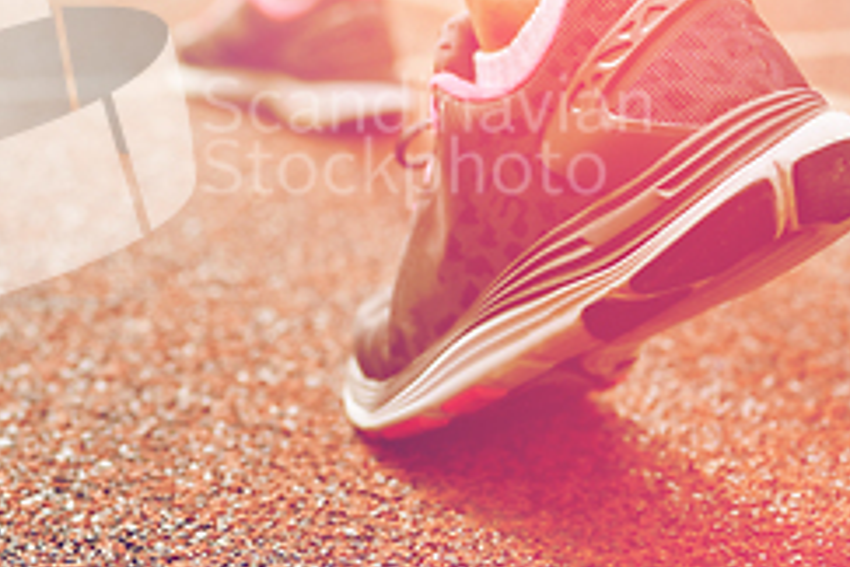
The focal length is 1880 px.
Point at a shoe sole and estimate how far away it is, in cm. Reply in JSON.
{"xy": [645, 260], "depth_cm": 68.0}
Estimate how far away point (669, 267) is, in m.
0.68
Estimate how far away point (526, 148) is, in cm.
73.0
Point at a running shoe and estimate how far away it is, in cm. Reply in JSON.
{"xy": [603, 180], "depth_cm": 70.9}
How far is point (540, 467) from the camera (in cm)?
77.0
